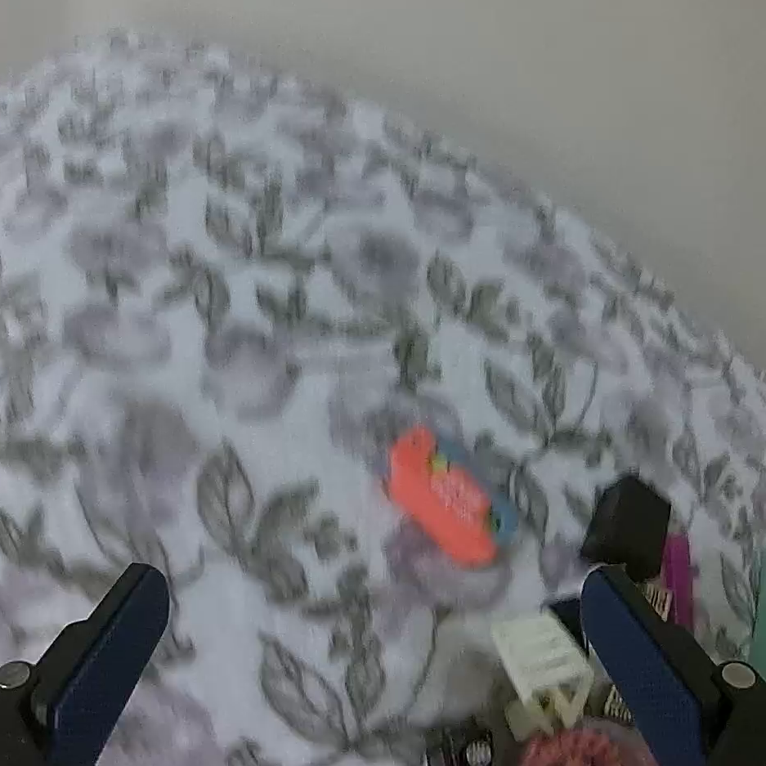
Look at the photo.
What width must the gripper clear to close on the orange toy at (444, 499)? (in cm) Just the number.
3.6
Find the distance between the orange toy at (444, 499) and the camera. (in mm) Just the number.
223
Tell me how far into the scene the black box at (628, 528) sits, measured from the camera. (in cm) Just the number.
23.2
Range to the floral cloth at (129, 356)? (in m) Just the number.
0.240
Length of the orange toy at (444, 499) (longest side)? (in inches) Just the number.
2.7
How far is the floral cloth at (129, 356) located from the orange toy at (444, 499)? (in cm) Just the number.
17.4
